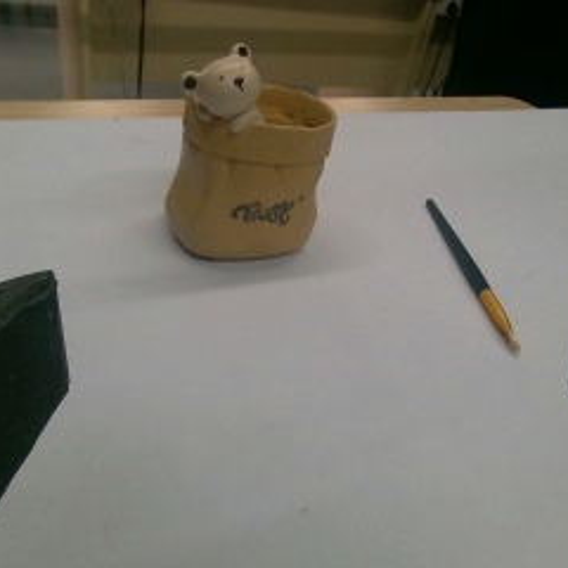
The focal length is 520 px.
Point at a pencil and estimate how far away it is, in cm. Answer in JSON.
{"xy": [472, 273], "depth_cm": 29.9}
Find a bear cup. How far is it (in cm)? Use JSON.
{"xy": [242, 195], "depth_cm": 25.3}
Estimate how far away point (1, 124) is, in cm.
38.0
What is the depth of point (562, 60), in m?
1.27
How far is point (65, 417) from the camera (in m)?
0.19
